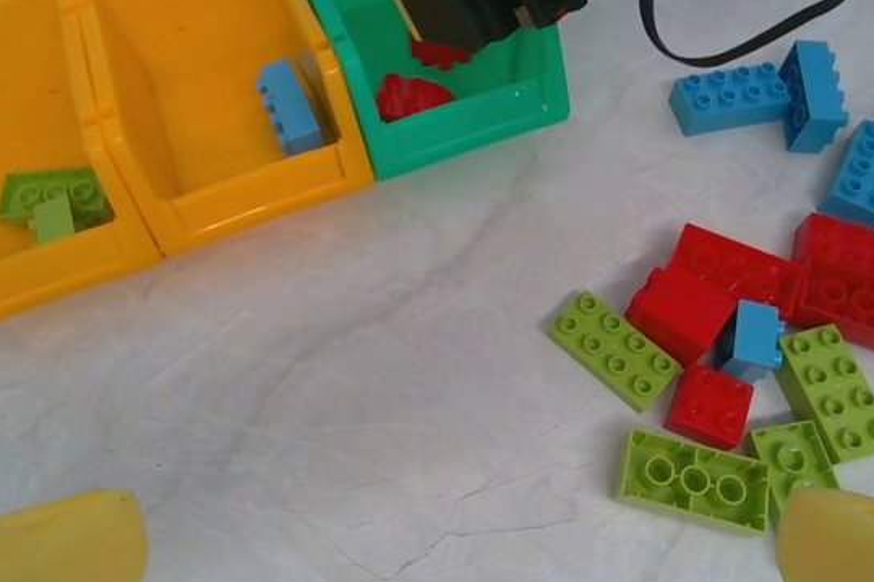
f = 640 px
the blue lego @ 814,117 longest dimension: 3 inches.
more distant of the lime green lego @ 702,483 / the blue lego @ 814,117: The blue lego.
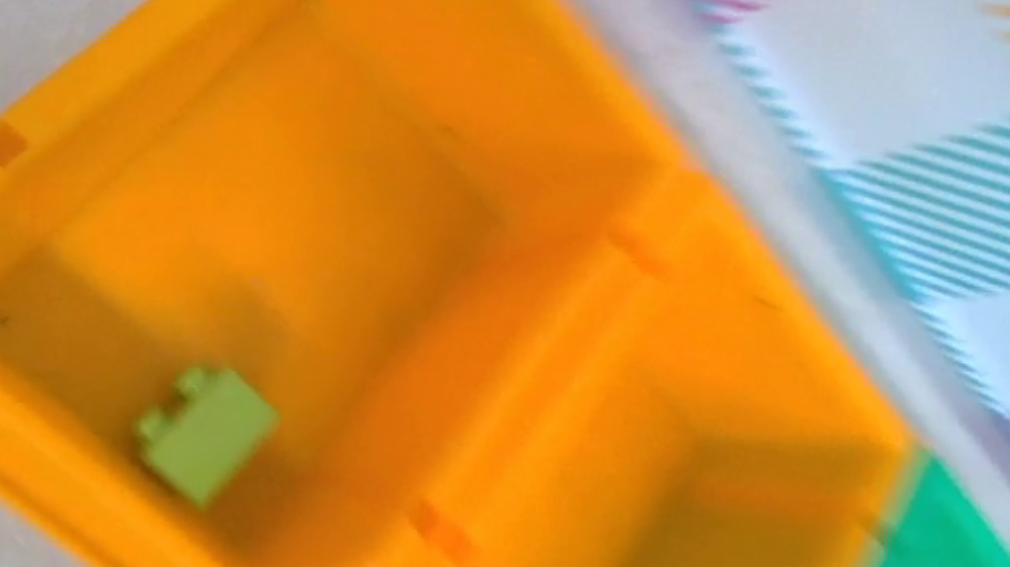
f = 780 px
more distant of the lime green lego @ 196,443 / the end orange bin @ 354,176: The end orange bin.
